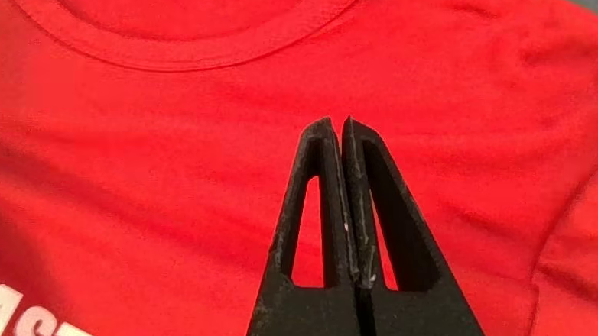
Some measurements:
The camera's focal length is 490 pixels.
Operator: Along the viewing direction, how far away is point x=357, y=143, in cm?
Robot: That's 11 cm.
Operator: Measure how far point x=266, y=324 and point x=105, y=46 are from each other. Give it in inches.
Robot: Best guess: 7 in.
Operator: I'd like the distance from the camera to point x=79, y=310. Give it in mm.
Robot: Close to 197 mm.
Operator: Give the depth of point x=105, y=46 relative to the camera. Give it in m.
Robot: It's about 0.21 m away.
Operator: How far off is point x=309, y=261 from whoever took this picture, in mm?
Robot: That's 191 mm.
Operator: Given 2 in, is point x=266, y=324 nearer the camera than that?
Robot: No
